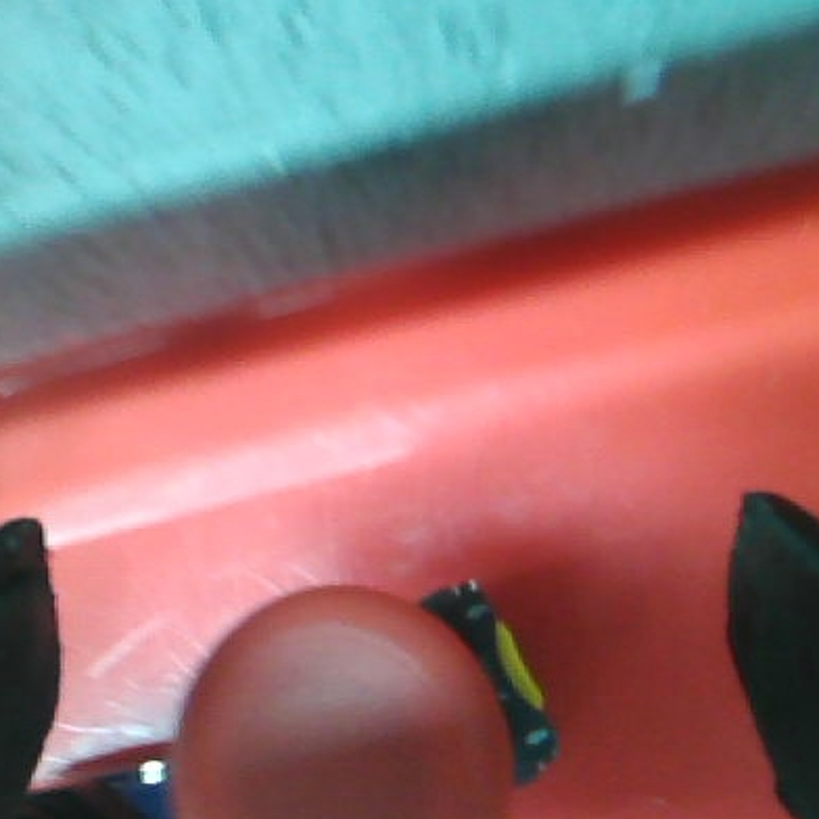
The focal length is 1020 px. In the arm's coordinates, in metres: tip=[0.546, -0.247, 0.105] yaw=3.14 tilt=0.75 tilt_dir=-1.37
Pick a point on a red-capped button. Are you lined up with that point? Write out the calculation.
Red-capped button: pixel (326, 705)
Where the gripper would land if it went straight down: (401, 584)
Error right in the picture ≈ -0.006 m
Error up in the picture ≈ -0.013 m
Picture right, in the arm's axes = (cos(yaw), sin(yaw)) = (cos(3.14), sin(3.14)) = (-1.000, 0.002)
Picture up, in the arm's axes = (-sin(yaw), cos(yaw)) = (-0.002, -1.000)
Move = error right × picture right + error up × picture up = -0.006 × (-1.000, 0.002) + (-0.013) × (-0.002, -1.000) = (0.006, 0.013) m
Goal = tip + move = (0.546, -0.247) + (0.006, 0.013) = (0.552, -0.234) m
Length of the move = √(0.006² + 0.013²) = 0.014 m
Lined up (within 0.02 m)? 0.014 < 0.02, so yes
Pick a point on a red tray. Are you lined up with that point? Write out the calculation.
Red tray: pixel (663, 412)
Where the gripper would land if it went straight down: (401, 584)
Error right in the picture ≈ 0.036 m
Error up in the picture ≈ 0.033 m
Picture right, in the arm's axes = (cos(yaw), sin(yaw)) = (cos(3.14), sin(3.14)) = (-1.000, 0.002)
Picture up, in the arm's axes = (-sin(yaw), cos(yaw)) = (-0.002, -1.000)
Move = error right × picture right + error up × picture up = 0.036 × (-1.000, 0.002) + 0.033 × (-0.002, -1.000) = (-0.036, -0.033) m
Goal = tip + move = (0.546, -0.247) + (-0.036, -0.033) = (0.510, -0.280) m
Length of the move = √((-0.036)² + (-0.033)²) = 0.049 m
Lined up (within 0.02 m)? 0.049 ≥ 0.02, so no
